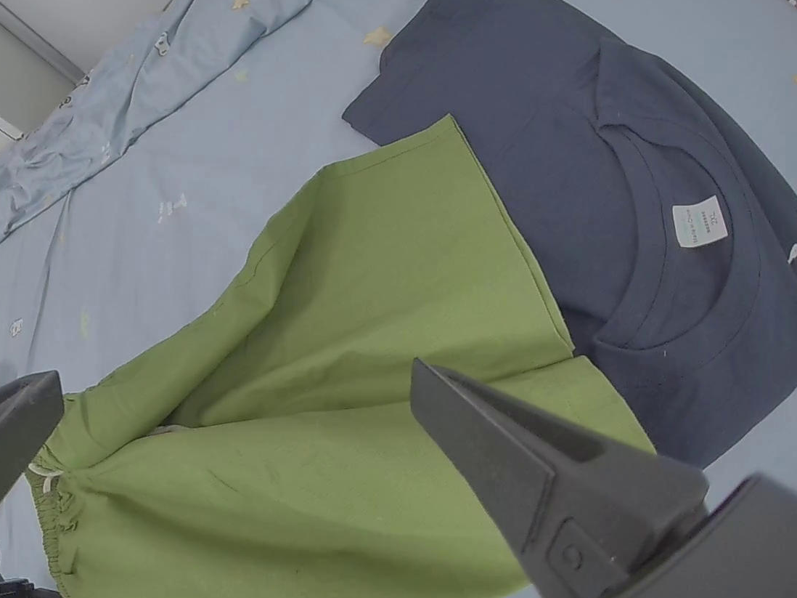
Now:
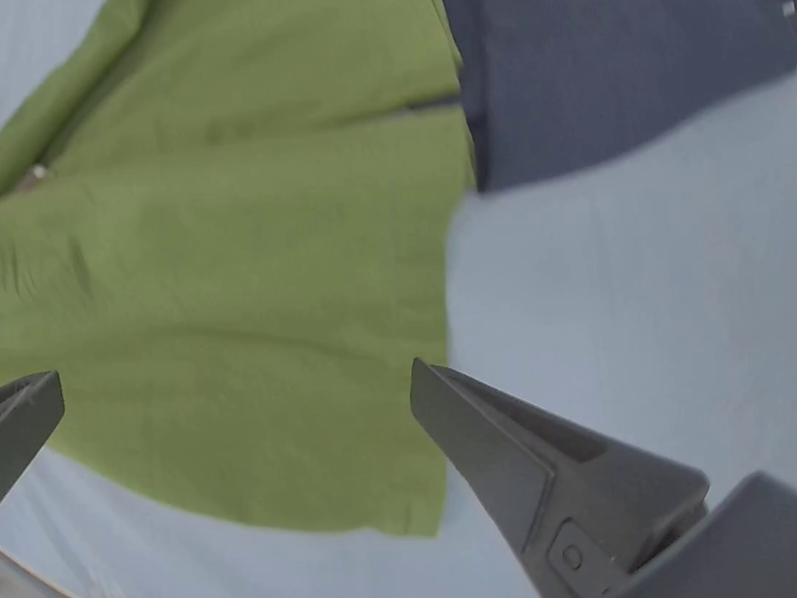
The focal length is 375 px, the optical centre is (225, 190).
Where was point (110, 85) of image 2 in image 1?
[245, 375]
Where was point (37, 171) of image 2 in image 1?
[162, 438]
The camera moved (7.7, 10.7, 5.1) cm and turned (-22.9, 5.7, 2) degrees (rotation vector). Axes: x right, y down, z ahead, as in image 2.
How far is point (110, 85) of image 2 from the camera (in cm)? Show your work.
Match in image 1: (245, 375)
Lens distortion: too large to triangulate
Depth ≈ 27.7 cm
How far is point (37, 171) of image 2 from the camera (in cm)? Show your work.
Match in image 1: (162, 438)
Lens distortion: too large to triangulate
Depth ≈ 30.0 cm
